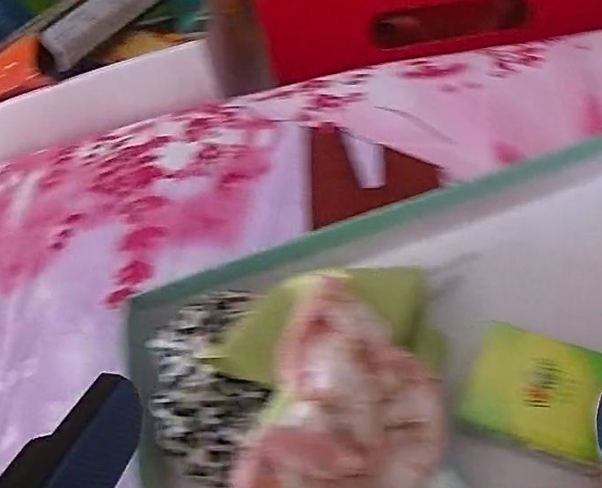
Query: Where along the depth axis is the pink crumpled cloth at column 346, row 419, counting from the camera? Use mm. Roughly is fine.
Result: It's about 167 mm away.
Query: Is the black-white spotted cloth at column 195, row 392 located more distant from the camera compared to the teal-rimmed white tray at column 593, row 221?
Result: no
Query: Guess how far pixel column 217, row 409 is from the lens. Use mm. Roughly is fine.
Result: 219 mm from the camera.
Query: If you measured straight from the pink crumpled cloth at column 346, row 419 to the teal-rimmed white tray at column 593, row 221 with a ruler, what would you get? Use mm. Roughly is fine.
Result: 182 mm or so.
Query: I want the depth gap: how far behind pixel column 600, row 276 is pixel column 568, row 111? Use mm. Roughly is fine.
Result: Looks like 73 mm.
